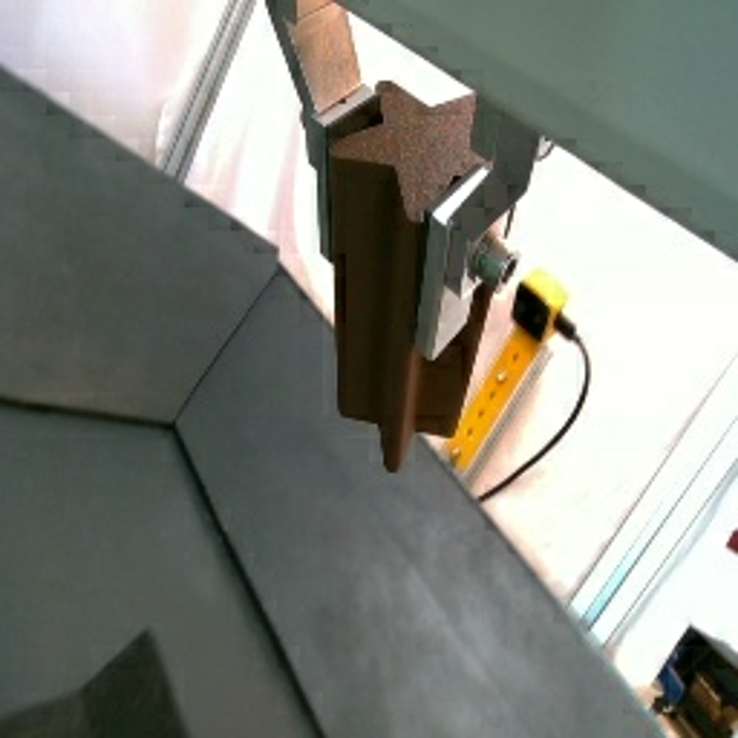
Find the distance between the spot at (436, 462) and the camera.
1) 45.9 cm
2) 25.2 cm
1
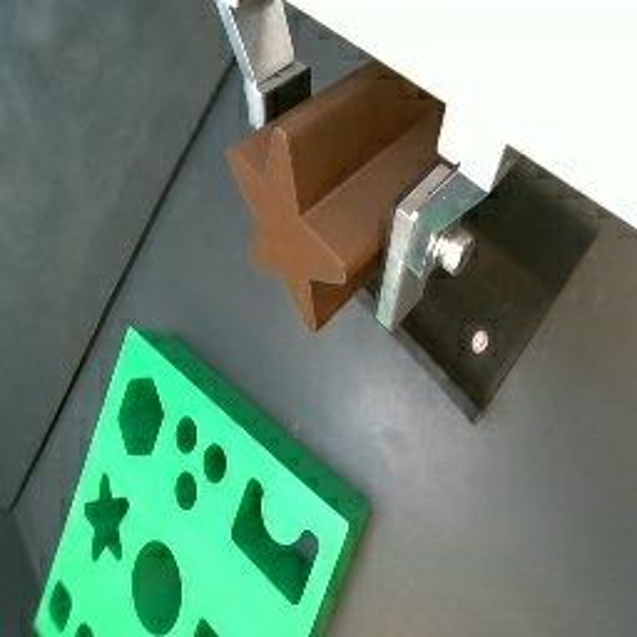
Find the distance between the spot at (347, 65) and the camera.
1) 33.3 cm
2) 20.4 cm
1
